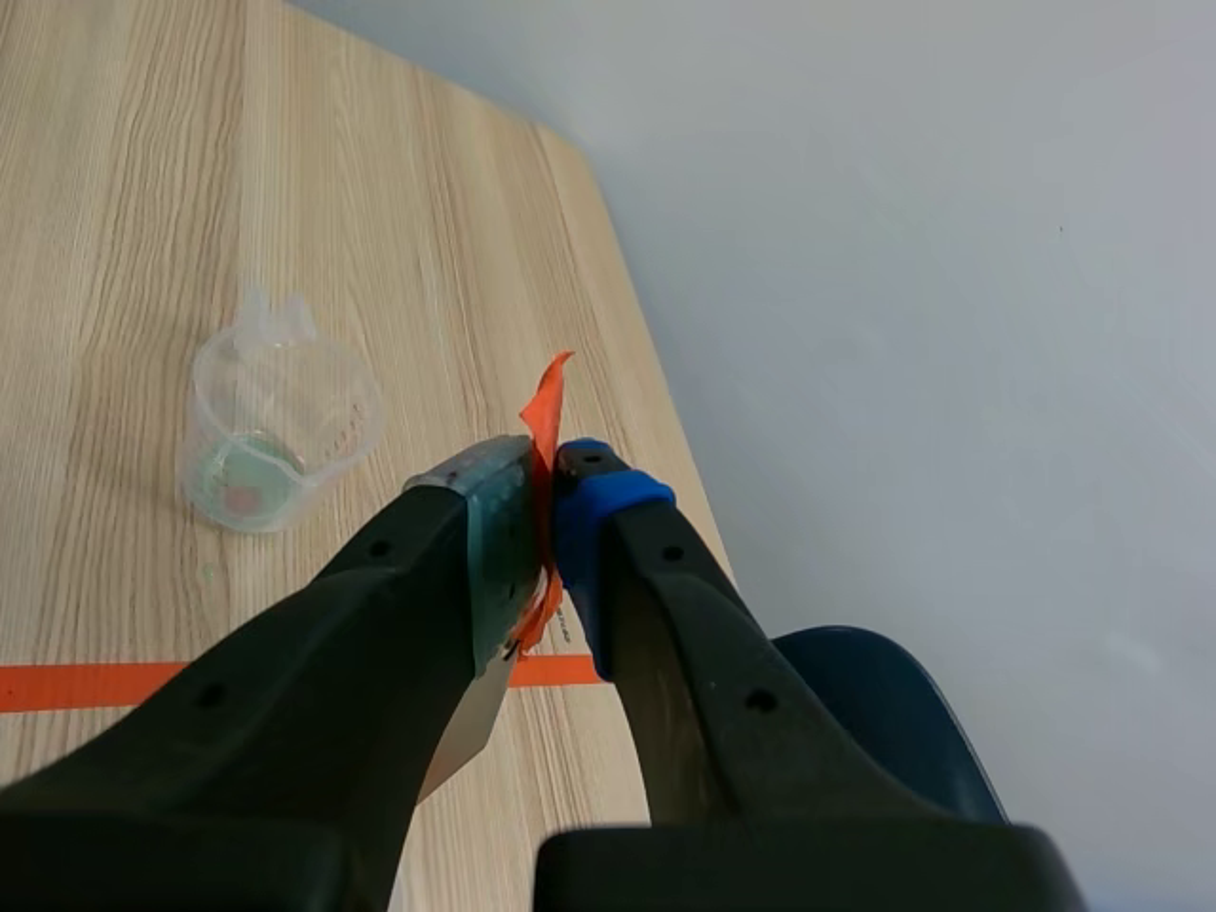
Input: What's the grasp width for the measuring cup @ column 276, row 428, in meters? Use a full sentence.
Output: For the measuring cup @ column 276, row 428, the width is 0.109m.
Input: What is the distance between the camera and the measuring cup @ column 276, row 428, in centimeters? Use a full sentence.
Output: The z-distance from the camera to the measuring cup @ column 276, row 428 is 44.8cm.
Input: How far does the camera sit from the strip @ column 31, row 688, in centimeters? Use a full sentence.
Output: The z-distance from the camera to the strip @ column 31, row 688 is 30.7cm.
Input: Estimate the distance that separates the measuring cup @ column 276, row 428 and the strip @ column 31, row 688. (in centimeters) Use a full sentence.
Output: The straight-line distance between the measuring cup @ column 276, row 428 and the strip @ column 31, row 688 is 18.5cm.
